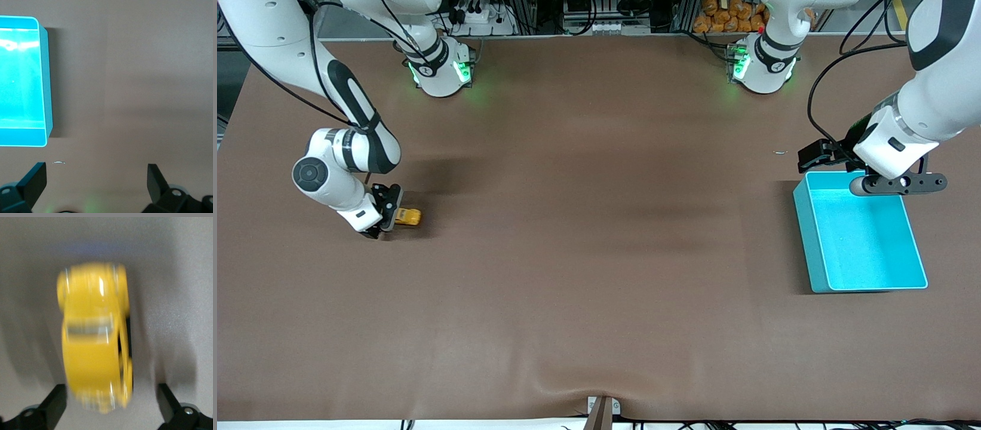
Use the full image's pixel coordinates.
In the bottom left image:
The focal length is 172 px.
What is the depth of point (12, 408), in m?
0.160
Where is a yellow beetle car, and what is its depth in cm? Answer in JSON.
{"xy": [96, 336], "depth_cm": 10.2}
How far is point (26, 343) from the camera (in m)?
0.143
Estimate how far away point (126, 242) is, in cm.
11.8
